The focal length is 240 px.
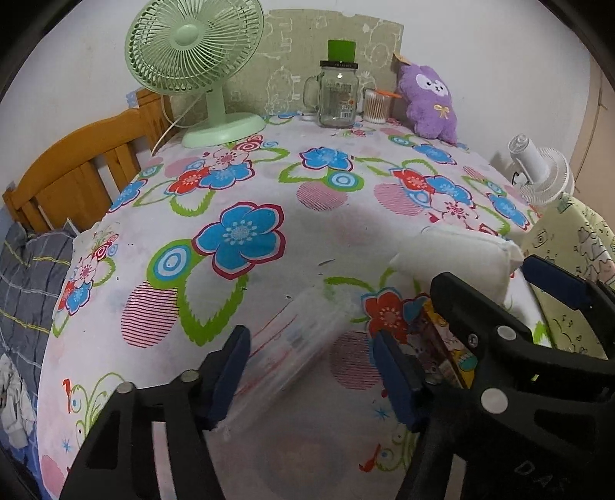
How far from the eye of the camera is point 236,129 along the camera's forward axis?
357 mm

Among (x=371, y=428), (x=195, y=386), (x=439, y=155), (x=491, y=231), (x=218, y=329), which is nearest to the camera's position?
(x=195, y=386)

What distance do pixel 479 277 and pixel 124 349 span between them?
0.779 ft

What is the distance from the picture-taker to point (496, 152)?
1.892 ft

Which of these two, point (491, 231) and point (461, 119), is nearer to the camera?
point (491, 231)

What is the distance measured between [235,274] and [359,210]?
0.13m

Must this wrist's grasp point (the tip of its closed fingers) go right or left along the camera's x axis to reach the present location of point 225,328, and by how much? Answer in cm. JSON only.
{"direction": "left", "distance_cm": 5.5}

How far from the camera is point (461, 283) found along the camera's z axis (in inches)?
3.15

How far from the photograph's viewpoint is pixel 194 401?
61mm

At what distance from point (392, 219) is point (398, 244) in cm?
3.4

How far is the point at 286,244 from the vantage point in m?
0.19

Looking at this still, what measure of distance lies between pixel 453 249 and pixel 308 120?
0.45 meters

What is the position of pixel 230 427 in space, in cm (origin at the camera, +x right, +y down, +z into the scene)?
(-4.5, 8.8, 10.5)

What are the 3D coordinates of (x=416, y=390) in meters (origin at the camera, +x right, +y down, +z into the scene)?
(0.034, 0.039, 0.063)

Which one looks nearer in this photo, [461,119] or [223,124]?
[223,124]

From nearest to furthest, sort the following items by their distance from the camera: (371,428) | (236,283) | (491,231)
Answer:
(371,428) < (236,283) < (491,231)

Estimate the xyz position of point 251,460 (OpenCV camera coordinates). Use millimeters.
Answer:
(-31, 103, 94)

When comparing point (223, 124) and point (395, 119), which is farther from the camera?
point (395, 119)

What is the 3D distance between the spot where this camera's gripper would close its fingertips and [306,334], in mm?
15

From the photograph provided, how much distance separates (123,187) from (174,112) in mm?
264

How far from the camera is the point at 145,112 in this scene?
35.7cm

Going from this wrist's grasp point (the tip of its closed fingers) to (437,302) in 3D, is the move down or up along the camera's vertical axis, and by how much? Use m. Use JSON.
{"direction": "up", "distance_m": 0.020}

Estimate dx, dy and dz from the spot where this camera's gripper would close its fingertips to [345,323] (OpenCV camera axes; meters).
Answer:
(0.023, 0.001, 0.019)

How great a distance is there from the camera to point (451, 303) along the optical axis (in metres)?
0.08

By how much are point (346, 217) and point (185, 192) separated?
0.20 metres

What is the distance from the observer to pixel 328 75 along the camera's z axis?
323 mm

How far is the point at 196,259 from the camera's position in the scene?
0.18 meters
